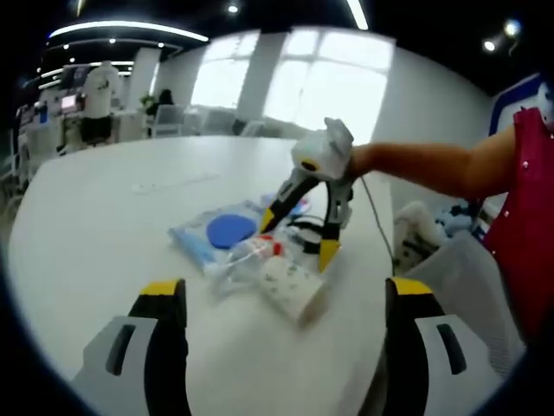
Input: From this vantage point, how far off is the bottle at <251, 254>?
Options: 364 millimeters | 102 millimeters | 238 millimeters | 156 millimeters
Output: 238 millimeters
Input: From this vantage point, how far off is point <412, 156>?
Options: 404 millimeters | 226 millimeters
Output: 226 millimeters
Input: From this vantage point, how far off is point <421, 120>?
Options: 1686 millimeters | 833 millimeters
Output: 1686 millimeters
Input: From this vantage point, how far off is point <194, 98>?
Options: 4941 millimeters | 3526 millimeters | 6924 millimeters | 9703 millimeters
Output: 3526 millimeters
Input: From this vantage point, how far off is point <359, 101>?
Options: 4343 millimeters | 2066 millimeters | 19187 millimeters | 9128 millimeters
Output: 2066 millimeters
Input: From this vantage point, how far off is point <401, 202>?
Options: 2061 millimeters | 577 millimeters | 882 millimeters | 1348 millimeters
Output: 2061 millimeters
